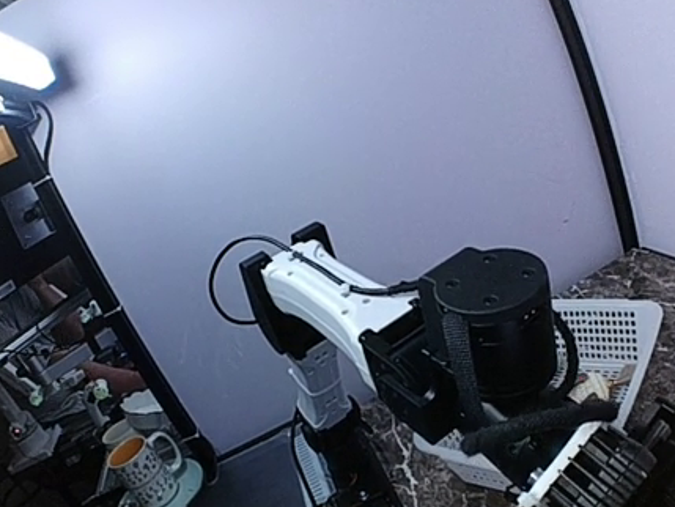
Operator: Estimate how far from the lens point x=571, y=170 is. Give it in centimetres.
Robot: It's roughly 105.7 centimetres from the lens.
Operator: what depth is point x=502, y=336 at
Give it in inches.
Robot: Maybe 9.4 inches.
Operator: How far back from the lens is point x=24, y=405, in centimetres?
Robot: 124.7 centimetres from the camera.
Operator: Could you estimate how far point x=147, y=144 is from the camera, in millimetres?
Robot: About 839 millimetres.
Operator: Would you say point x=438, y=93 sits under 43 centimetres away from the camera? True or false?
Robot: False.
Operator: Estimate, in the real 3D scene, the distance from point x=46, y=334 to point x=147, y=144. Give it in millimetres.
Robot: The distance is about 408 millimetres.
